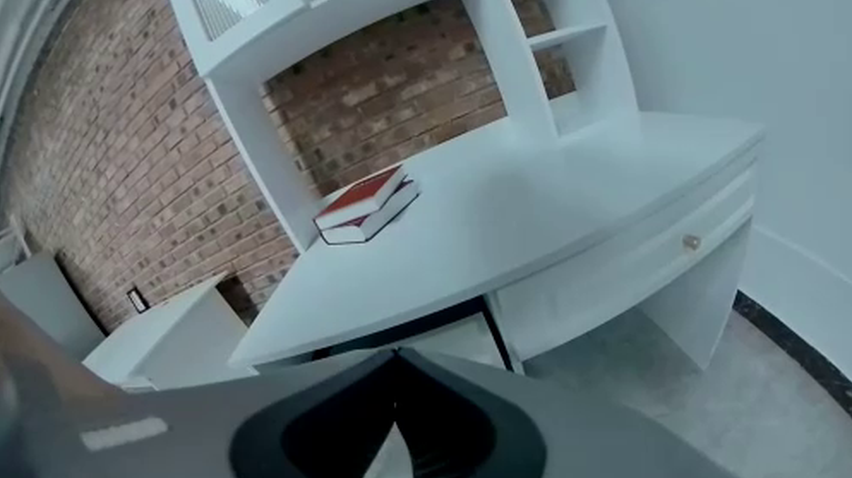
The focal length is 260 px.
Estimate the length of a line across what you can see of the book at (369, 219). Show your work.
Physical size: about 25.3 cm
Edge pixels: (332, 243), (419, 189)
Size in pixels = sqrt((419 - 332)^2 + (243 - 189)^2) = 102 px
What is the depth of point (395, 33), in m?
0.722
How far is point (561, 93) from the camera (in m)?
0.770
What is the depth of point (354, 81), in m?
0.775
